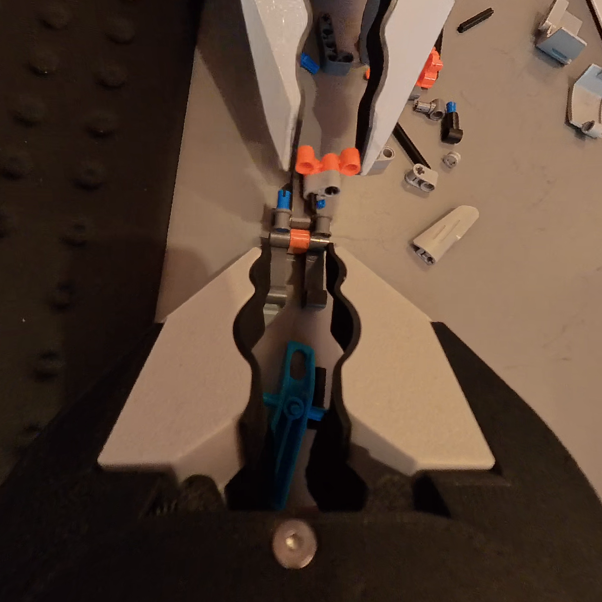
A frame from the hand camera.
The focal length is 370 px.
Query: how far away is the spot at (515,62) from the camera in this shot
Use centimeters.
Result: 22.6 centimetres
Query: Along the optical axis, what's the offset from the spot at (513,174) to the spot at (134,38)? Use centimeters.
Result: -5.9 centimetres
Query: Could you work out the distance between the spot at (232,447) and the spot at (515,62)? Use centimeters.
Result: 27.6 centimetres
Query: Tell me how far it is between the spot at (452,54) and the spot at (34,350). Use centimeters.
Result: 25.6 centimetres
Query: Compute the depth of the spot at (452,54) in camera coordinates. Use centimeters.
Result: 21.5 centimetres
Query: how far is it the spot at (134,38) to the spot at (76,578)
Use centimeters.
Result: 17.7 centimetres
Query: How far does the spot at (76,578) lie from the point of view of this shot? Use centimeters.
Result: 4.7 centimetres
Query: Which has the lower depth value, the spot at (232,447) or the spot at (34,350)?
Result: the spot at (232,447)
